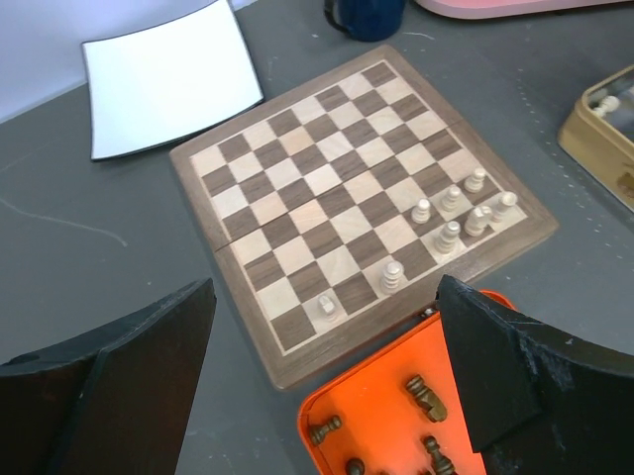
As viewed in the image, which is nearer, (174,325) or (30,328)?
(174,325)

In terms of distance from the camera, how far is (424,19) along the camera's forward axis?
0.503 metres

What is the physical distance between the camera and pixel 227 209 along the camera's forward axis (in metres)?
0.390

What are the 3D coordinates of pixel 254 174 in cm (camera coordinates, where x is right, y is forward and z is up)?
(-7.1, 40.4, 6.6)

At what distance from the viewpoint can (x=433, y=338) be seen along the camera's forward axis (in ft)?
1.107

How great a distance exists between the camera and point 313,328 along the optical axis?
1.089ft

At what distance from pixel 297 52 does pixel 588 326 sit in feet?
1.471

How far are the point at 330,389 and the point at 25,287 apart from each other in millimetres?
345

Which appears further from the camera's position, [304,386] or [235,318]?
[235,318]

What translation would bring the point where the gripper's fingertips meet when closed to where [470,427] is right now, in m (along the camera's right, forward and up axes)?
(0.044, -0.033, -0.038)

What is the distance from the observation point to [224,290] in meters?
0.382

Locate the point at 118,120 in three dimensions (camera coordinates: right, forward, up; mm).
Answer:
(-251, 472, 145)

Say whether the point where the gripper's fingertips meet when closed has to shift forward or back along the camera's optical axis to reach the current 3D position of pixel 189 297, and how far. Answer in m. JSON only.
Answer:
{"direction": "back", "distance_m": 0.025}

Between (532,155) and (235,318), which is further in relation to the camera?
(532,155)

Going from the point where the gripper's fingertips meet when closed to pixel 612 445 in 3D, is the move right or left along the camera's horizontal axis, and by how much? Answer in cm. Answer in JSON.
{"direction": "right", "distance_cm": 4.5}

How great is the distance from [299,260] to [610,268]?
28.2 cm

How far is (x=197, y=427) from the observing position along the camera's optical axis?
0.334 meters

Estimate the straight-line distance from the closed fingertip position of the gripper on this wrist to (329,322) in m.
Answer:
0.191

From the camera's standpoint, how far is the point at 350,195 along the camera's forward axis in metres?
0.379

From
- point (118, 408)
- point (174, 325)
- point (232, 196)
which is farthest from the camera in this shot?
point (232, 196)

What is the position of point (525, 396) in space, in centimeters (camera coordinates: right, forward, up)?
(4.4, 8.3, -3.4)

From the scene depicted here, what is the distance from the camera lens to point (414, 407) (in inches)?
12.50

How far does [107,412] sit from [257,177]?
13.33 inches

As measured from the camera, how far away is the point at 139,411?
0.092 meters

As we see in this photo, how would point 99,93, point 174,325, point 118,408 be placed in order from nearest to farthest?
point 118,408, point 174,325, point 99,93

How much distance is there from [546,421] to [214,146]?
16.15 inches

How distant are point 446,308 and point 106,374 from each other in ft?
0.352
